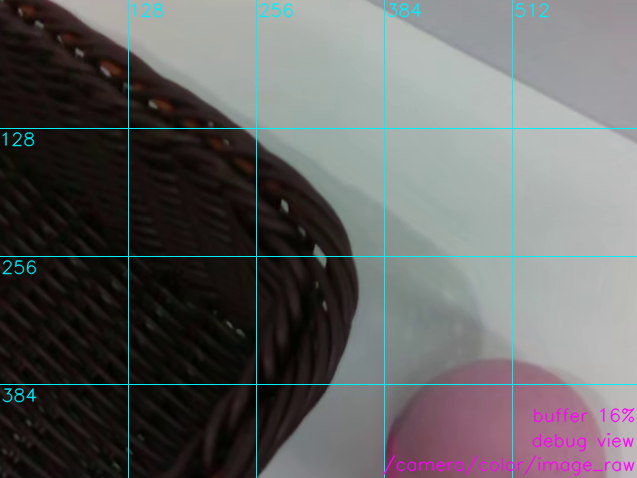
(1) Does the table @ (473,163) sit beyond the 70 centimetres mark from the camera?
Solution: no
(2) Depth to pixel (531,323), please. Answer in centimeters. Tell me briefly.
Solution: Pixel (531,323) sits about 23.7 centimetres away.
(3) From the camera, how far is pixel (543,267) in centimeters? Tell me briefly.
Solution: About 24.6 centimetres from the camera.
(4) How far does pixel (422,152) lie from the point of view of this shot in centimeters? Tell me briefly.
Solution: Approximately 27.7 centimetres.
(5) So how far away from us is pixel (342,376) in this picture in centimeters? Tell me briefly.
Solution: The depth is 23.8 centimetres.
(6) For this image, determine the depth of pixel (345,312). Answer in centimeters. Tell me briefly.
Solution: The camera is 14.6 centimetres from pixel (345,312).
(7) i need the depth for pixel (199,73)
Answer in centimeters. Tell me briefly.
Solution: The camera is 31.4 centimetres from pixel (199,73).
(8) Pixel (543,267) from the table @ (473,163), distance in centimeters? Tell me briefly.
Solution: Straight line: 5.2 centimetres.
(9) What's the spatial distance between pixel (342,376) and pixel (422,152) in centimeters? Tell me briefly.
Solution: Approximately 9.9 centimetres.
